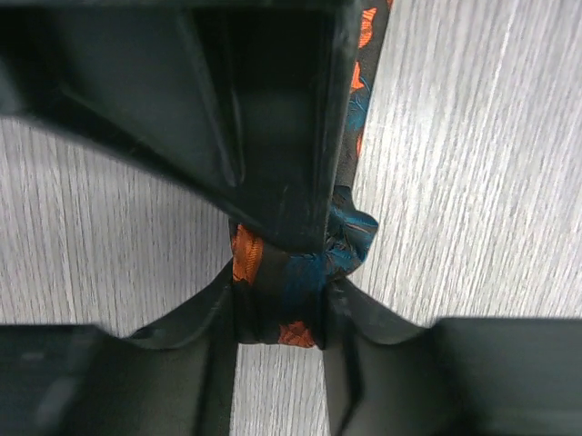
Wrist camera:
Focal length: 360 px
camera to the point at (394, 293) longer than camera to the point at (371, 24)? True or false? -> True.
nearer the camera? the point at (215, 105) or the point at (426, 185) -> The point at (215, 105).
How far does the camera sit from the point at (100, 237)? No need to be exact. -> 6 inches.
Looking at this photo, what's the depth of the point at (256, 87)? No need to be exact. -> 3 inches.
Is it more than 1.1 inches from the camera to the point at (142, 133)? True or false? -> True.
